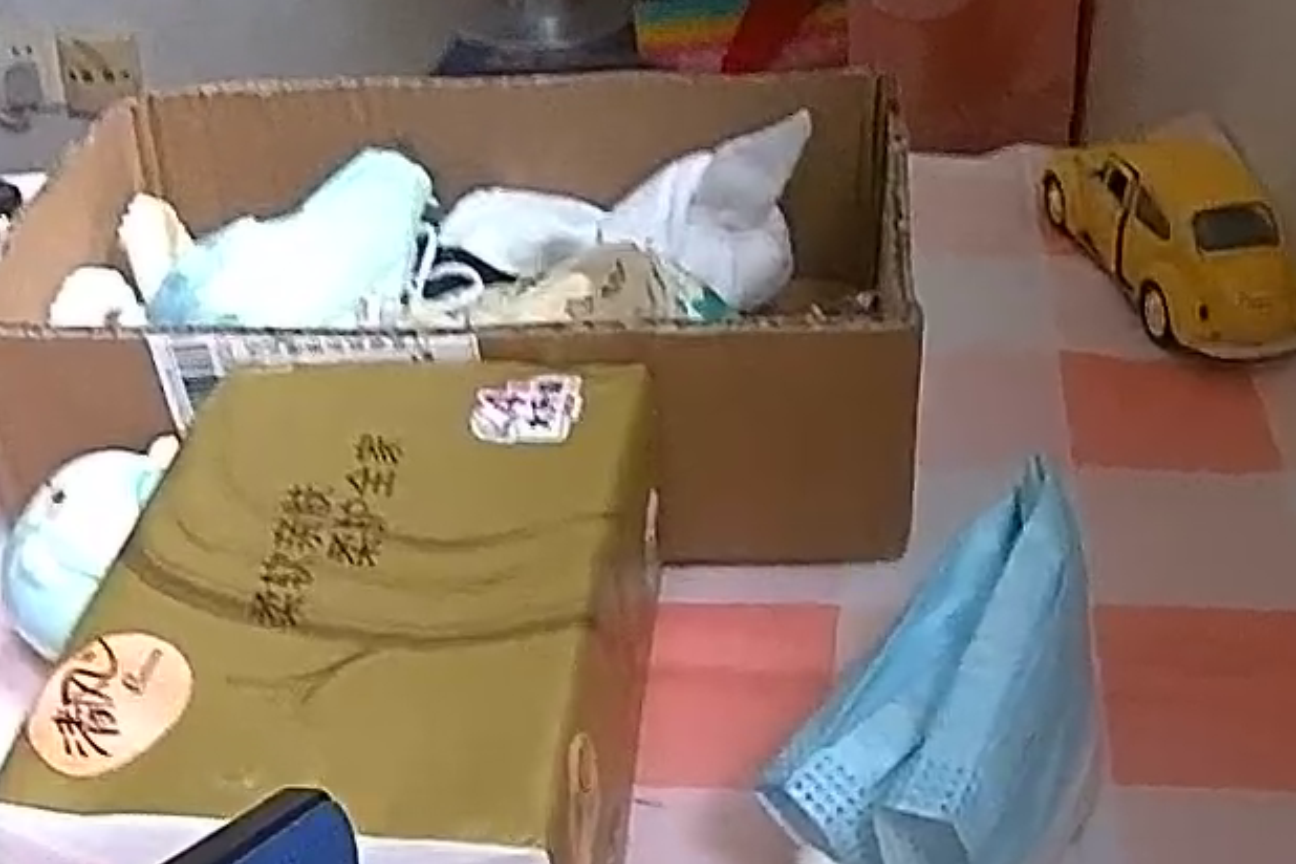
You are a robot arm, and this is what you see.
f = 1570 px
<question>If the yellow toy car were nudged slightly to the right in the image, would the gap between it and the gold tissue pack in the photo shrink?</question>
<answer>No.</answer>
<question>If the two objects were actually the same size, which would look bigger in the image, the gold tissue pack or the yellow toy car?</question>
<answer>The gold tissue pack.</answer>
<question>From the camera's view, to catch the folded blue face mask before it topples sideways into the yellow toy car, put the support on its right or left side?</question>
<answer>Right.</answer>
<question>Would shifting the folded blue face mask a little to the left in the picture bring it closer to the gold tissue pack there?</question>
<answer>Yes.</answer>
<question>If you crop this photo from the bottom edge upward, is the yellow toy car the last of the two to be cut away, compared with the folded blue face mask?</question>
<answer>Yes.</answer>
